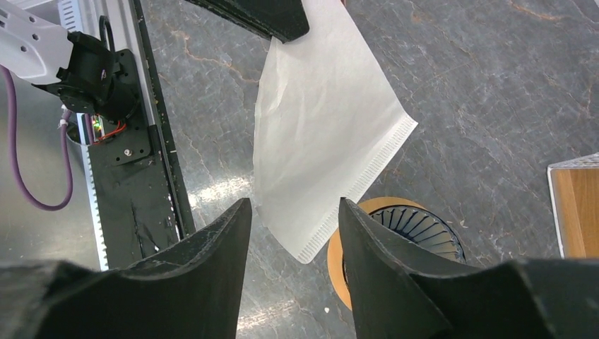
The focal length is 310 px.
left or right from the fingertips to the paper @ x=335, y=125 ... right
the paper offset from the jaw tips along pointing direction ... 1.5 inches
